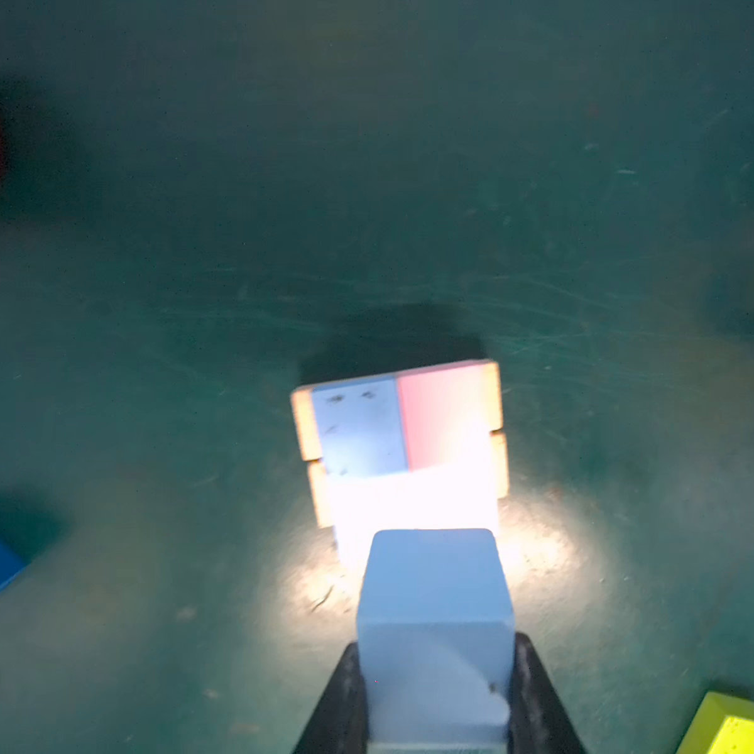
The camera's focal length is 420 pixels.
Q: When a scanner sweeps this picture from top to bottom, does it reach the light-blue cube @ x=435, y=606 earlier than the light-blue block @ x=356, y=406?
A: No.
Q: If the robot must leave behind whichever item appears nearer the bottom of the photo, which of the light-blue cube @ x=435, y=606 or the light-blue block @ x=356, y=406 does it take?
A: The light-blue block.
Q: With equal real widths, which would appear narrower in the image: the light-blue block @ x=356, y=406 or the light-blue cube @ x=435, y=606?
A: The light-blue block.
